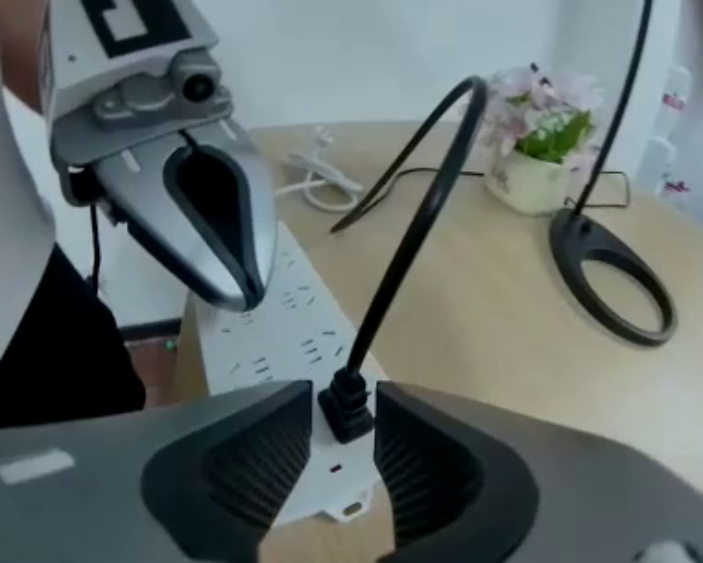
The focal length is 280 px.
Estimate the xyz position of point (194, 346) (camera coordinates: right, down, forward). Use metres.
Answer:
(-0.111, 0.048, 0.183)

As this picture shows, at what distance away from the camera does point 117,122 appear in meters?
0.091

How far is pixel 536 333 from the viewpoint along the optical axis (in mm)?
208

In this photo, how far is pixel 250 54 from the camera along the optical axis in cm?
50.5

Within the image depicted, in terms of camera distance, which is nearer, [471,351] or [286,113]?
[471,351]

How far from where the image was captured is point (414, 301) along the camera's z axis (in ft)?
0.756

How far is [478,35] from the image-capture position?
0.613 m

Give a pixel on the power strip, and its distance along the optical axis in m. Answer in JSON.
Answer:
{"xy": [270, 335], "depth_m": 0.164}

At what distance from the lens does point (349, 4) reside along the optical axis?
48.4cm

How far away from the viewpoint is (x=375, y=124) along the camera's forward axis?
67.6cm

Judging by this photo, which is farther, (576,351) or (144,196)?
(576,351)

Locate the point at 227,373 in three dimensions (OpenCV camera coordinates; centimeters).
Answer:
(-6.8, 5.2, 14.5)

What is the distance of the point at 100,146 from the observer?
0.296 feet

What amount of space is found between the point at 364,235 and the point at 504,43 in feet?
3.032

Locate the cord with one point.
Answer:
(390,275)

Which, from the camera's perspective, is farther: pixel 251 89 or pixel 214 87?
pixel 251 89

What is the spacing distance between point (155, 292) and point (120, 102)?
1.078 meters

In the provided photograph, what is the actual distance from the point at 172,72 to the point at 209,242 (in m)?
0.091

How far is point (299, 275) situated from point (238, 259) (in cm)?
7.1
